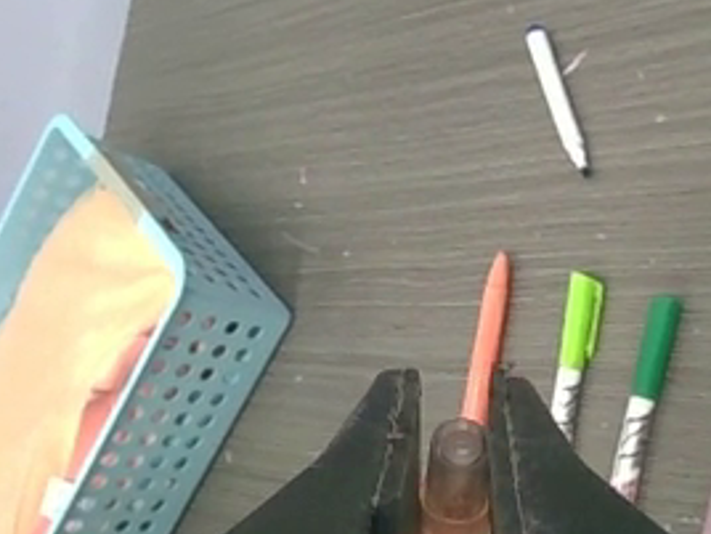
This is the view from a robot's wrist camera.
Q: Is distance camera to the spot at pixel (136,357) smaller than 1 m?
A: yes
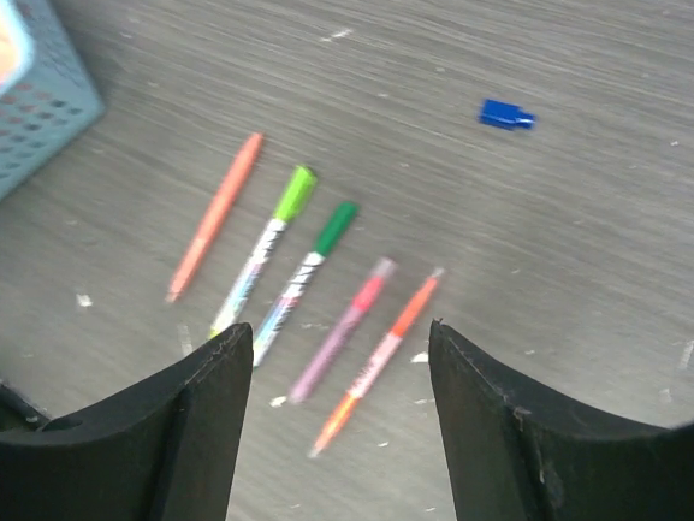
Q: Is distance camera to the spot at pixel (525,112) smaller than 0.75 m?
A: yes
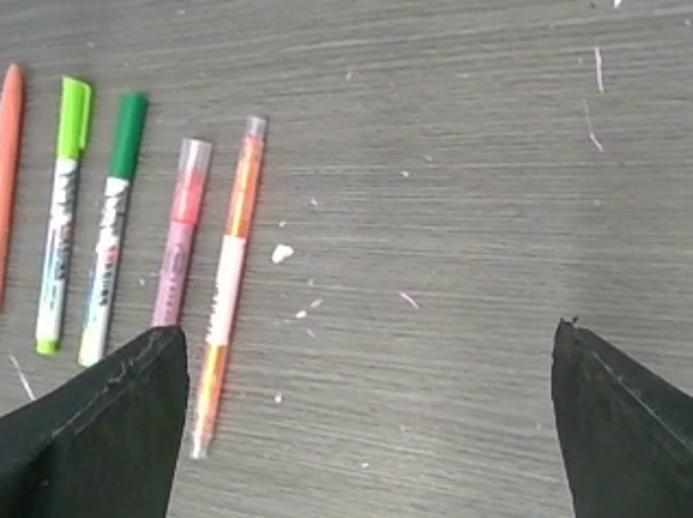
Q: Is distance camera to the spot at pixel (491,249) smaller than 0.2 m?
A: no
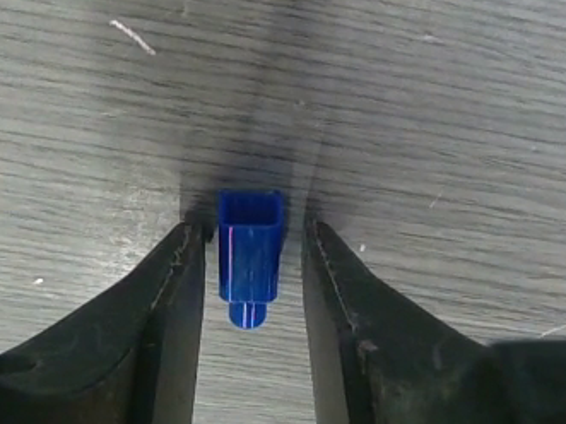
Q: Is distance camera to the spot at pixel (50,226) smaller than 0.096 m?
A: no
